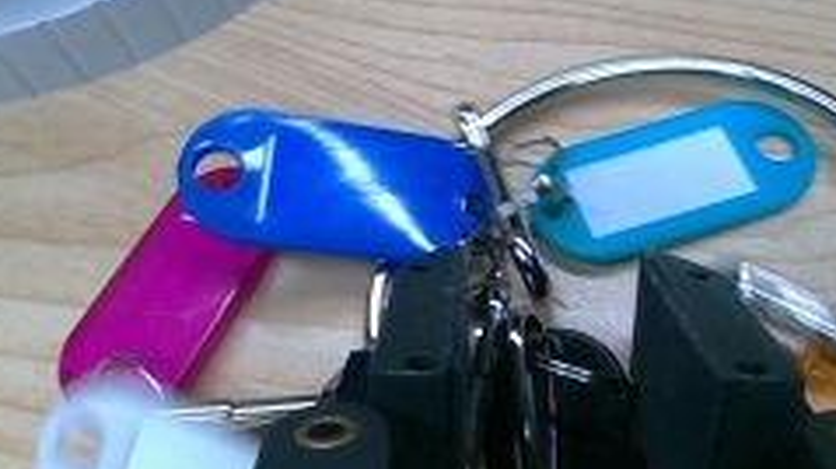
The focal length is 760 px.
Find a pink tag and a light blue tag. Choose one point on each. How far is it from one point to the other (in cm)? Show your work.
Pink tag: pixel (169, 299), depth ≈ 12.1 cm
Light blue tag: pixel (648, 187), depth ≈ 12.4 cm
Offset across the image ≈ 7.9 cm
Depth offset = 12.4 − 12.1 = 0.3 cm
Distance = √(offset across the image² + depth offset²) = √(7.9² + 0.3²) = 7.9 cm
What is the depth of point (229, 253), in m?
0.123
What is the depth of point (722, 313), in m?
0.081
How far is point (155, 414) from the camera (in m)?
0.112
